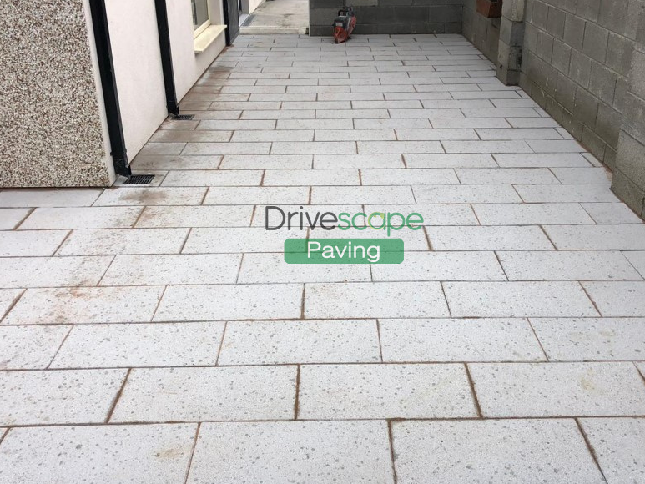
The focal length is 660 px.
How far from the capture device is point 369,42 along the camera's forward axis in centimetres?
979

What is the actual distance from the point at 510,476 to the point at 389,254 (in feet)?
5.37

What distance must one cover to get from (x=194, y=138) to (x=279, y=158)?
98 centimetres

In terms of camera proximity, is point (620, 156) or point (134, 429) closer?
point (134, 429)

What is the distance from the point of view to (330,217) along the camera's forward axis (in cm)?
408

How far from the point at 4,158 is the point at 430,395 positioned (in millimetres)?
3393

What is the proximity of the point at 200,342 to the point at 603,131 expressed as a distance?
353cm

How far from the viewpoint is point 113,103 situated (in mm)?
4518

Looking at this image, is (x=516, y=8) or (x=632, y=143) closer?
(x=632, y=143)

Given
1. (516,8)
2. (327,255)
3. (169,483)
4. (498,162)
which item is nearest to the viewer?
(169,483)

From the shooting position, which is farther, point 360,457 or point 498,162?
point 498,162

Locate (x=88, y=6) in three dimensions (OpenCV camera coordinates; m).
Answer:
(-1.46, -1.47, 4.14)

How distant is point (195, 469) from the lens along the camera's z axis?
2.28 metres

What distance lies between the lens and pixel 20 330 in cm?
306

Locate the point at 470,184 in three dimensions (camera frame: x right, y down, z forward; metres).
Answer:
(1.03, -0.41, 4.57)

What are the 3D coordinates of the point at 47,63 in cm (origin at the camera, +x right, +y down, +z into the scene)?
(-174, -113, 421)

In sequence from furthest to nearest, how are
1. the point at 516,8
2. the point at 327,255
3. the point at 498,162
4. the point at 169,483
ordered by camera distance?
the point at 516,8 > the point at 498,162 > the point at 327,255 > the point at 169,483

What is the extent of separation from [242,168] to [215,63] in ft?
13.7

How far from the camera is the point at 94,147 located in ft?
14.7

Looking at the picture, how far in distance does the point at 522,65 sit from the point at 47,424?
20.2 feet

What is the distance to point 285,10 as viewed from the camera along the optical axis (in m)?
13.3

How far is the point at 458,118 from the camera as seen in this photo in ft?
19.8

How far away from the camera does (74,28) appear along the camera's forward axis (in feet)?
13.5
